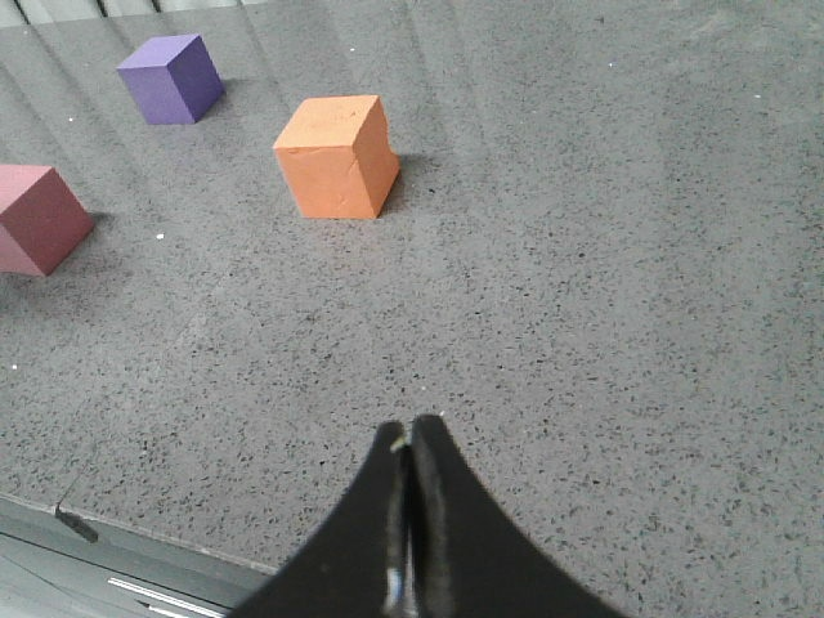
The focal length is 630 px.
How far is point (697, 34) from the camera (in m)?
0.523
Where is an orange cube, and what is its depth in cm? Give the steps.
Position in the image: (336, 157)
Opposite edges: (336, 97), (336, 218)
Span in the image = 218 - 97 = 121 px
Physical span ≈ 8.4 cm
Depth = focal length * physical span / span in the image = 630 * 8.4 / 121 = 43.7 cm
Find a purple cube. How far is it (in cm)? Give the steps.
Position in the image: (170, 76)
Opposite edges: (150, 38), (197, 120)
Span in the image = sqrt((197 - 150)^2 + (120 - 38)^2) = 95 px
Physical span ≈ 8.9 cm
Depth = focal length * physical span / span in the image = 630 * 8.9 / 95 = 59.0 cm
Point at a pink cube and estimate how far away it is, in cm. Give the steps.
Position in the image: (44, 222)
Opposite edges: (46, 166), (46, 274)
Span in the image = 274 - 166 = 108 px
Physical span ≈ 8.1 cm
Depth = focal length * physical span / span in the image = 630 * 8.1 / 108 = 47.2 cm
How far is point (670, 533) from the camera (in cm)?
26.0
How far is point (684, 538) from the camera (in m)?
0.258
